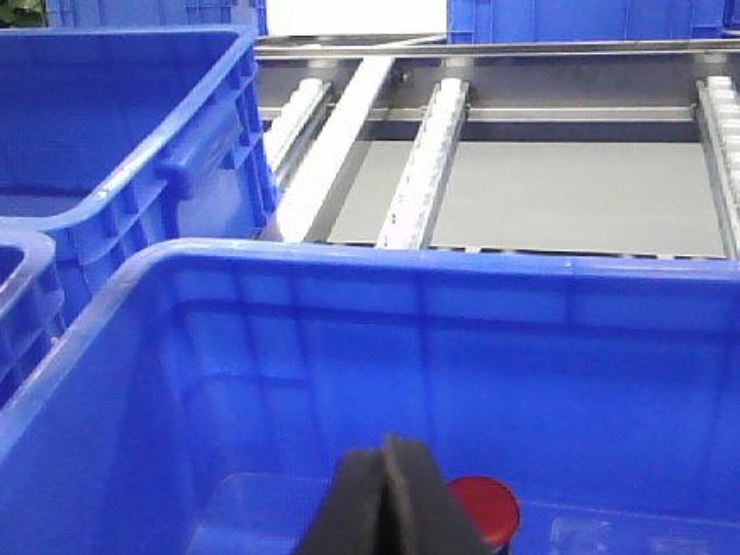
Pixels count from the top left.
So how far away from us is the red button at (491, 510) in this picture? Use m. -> The depth is 0.375 meters.
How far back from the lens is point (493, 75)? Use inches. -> Point (493, 75) sits about 41.0 inches away.
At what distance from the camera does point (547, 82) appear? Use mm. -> It's about 1032 millimeters away.
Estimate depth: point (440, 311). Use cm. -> Maybe 40.1 centimeters.
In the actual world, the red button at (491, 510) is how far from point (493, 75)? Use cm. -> Approximately 76.0 centimeters.
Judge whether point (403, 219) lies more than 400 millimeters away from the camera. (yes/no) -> Yes
